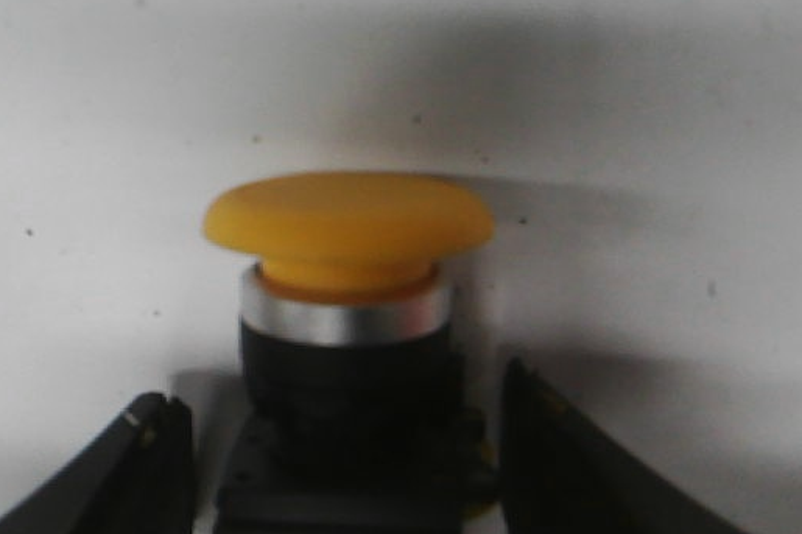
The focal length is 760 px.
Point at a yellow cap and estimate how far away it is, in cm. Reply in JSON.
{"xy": [337, 235], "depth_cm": 9.1}
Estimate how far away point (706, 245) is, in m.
0.119
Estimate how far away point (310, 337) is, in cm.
9.2
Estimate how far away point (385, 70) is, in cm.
11.9
